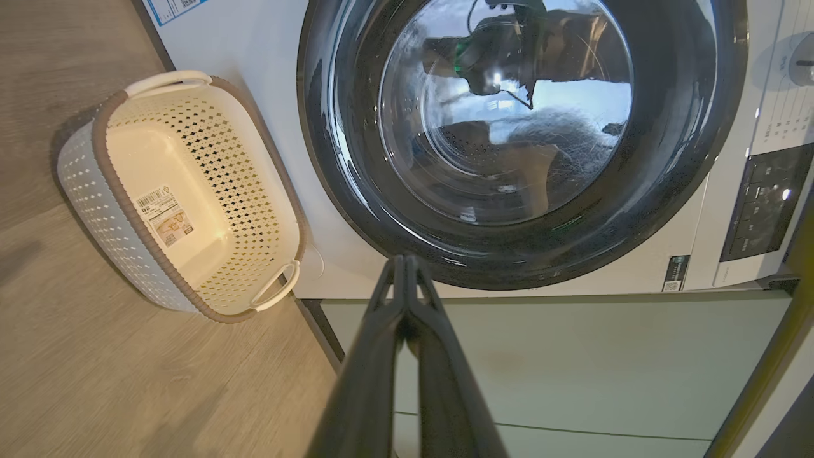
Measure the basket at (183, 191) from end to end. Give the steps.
Real size ≈ 28.6 cm
Opposite edges: (126, 88), (251, 315)
Size in the image = √((251 - 126)² + (315 - 88)²) = 259 px
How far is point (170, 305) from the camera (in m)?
0.386
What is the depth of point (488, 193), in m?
0.439
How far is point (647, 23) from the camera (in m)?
0.298
